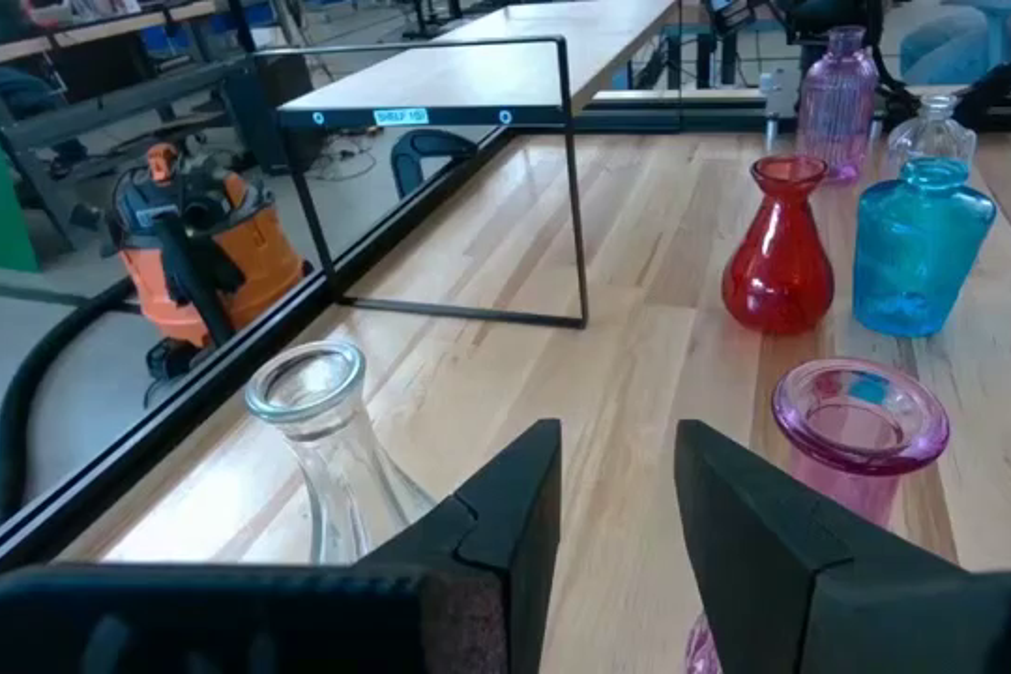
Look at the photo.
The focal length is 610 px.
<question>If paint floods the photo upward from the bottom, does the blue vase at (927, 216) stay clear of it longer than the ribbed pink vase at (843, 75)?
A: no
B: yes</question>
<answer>A</answer>
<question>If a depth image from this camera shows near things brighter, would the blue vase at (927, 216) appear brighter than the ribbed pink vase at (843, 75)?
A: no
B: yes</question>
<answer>B</answer>
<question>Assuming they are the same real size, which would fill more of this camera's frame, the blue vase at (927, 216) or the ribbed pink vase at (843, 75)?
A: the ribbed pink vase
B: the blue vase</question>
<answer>B</answer>
